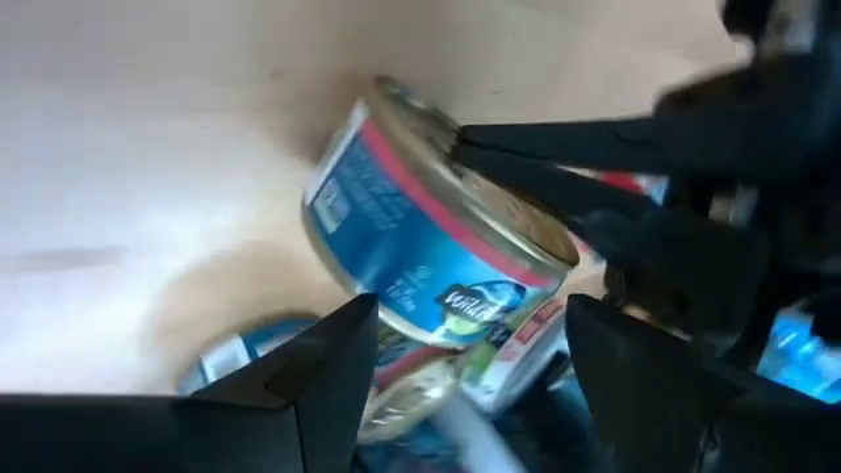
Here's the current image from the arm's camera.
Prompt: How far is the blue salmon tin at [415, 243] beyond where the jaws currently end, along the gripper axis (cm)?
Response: ~0.5 centimetres

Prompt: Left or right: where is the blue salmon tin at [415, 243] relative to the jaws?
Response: Left

